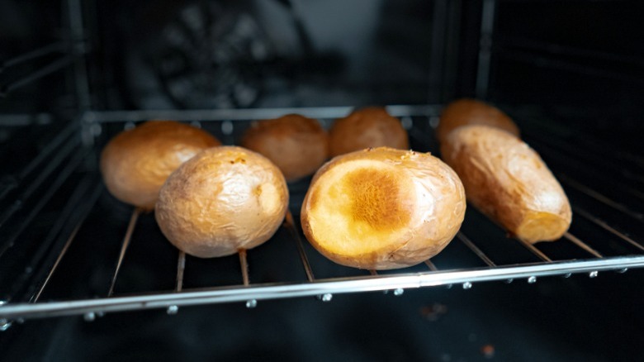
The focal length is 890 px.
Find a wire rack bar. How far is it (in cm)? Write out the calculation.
Pixel: (251, 112)
Edge pixels: (82, 117), (439, 110)
Size in the image = √((439 − 82)² + (117 − 110)²) = 357 px
Physical size ≈ 35.5 cm
Distance = focal length × physical size ÷ size in the image = 890 × 35.5 ÷ 357 = 88.5 cm
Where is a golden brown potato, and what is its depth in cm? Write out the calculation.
Pixel: (383, 208)
Edge pixels: (300, 216), (464, 200)
Size in the image = √((464 − 300)² + (216 − 200)²) = 165 px
Physical size ≈ 10.7 cm
Distance = focal length × physical size ÷ size in the image = 890 × 10.7 ÷ 165 = 57.7 cm
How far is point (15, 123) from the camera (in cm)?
71.9
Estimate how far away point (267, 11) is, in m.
0.85
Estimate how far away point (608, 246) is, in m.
0.69
